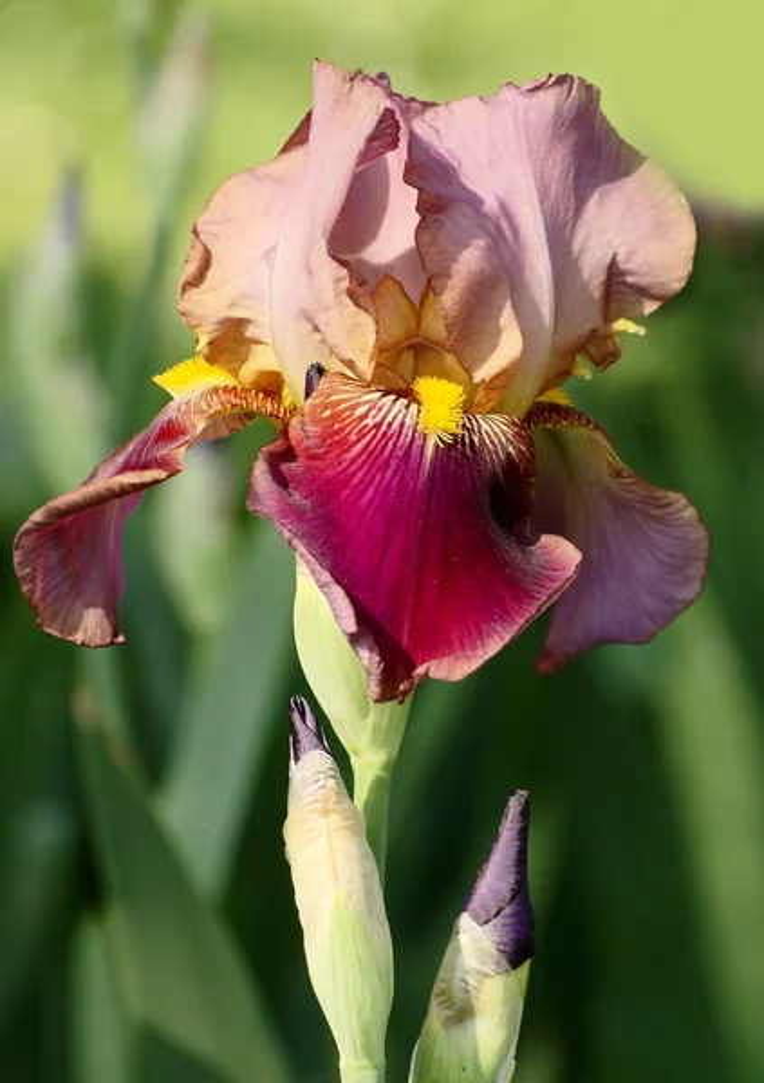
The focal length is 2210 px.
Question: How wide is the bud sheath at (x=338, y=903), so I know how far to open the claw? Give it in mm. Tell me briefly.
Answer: Maybe 14mm.

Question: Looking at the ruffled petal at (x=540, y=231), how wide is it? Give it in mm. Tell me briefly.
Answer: It's about 47mm across.

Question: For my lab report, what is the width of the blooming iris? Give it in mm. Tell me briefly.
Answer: Just about 120mm.

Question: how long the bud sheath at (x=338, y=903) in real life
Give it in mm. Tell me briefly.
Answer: I make the bud sheath at (x=338, y=903) about 62mm.

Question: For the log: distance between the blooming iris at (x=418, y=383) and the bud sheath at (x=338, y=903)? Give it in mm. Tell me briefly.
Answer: I'd say 85mm.

